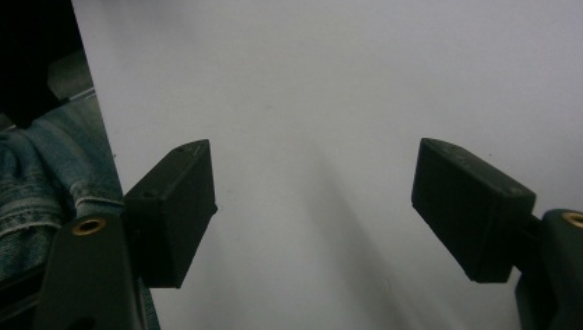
<question>Which object has the greater depth, pixel <433, 153> or pixel <550, 169>?</question>
<answer>pixel <550, 169></answer>
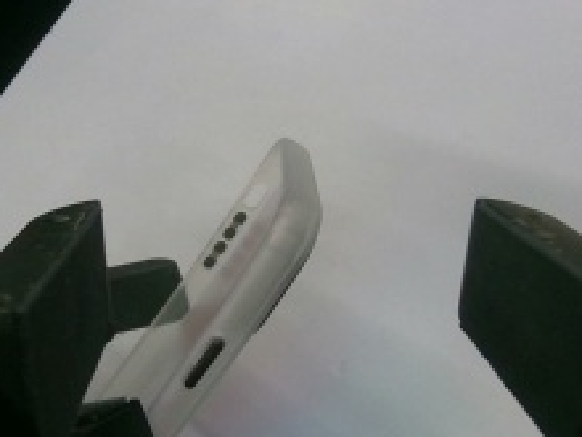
<question>Which object has the greater depth, pixel <136, 178> or pixel <128, 319>?</question>
<answer>pixel <136, 178></answer>
